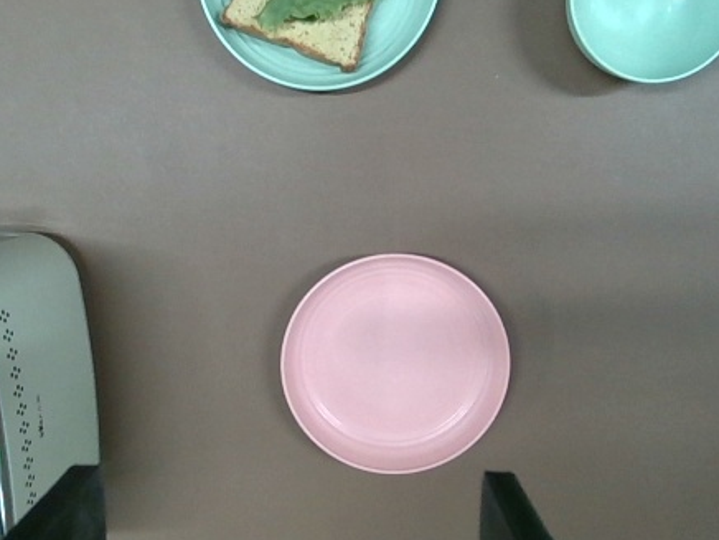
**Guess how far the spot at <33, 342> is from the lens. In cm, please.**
45.9 cm

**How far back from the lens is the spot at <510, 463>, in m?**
0.606 m

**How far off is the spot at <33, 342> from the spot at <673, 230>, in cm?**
53.8 cm

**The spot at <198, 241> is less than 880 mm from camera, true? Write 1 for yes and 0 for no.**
1

